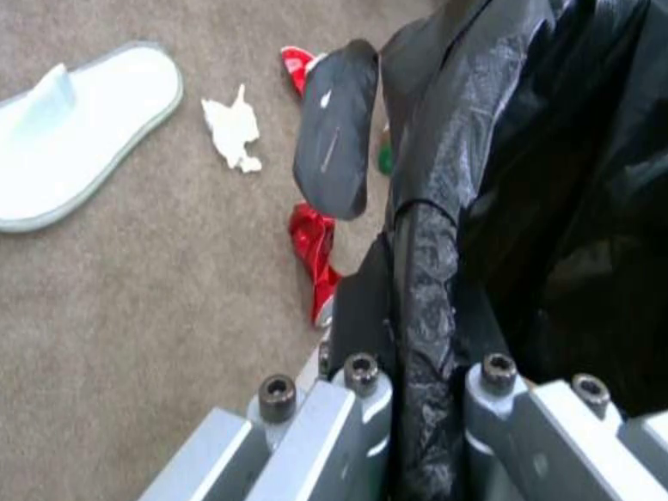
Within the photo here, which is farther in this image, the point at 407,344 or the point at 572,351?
the point at 572,351

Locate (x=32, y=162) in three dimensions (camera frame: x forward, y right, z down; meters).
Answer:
(0.413, -0.282, -0.061)

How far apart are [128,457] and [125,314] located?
10.7 centimetres

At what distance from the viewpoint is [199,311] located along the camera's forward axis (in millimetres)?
467

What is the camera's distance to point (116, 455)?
1.244ft

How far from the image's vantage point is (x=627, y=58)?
149 mm

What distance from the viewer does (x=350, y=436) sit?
0.080m

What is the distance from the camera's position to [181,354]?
440 millimetres

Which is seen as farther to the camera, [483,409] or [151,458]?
[151,458]

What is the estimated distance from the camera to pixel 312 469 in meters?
0.069

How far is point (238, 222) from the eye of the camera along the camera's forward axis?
0.538 meters

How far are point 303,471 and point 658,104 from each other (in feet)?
0.556

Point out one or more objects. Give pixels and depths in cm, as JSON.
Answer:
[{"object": "tissue", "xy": [232, 131], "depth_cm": 57.4}, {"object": "crushed red can", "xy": [312, 255], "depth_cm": 52.2}]

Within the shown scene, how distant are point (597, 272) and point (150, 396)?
0.388 meters

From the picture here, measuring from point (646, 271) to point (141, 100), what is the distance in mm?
514

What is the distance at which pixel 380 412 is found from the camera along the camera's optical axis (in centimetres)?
8.7

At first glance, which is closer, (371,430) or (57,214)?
(371,430)

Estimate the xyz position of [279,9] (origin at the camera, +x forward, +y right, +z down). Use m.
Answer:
(0.761, -0.094, -0.322)
